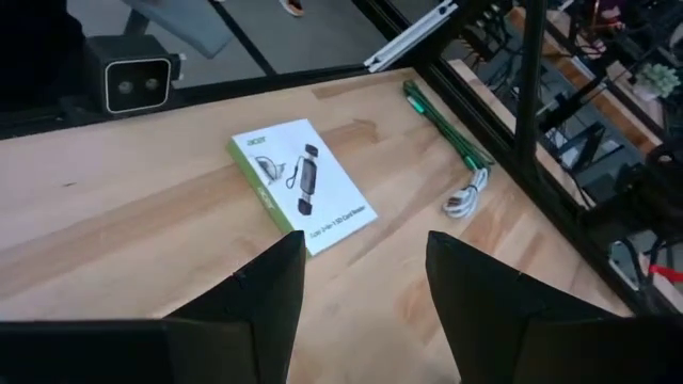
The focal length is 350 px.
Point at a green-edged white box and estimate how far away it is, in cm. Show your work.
Position in the image: (314, 201)
Edge pixels: (261, 129), (341, 239)
Size in the image = sqrt((341 - 261)^2 + (239 - 129)^2) = 136 px
Real size ≈ 11.4 cm
Distance = focal length * real size / size in the image = 350 * 11.4 / 136 = 29.3 cm
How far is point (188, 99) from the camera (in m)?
0.29
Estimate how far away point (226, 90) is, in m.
0.32
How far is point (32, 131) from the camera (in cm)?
22.1
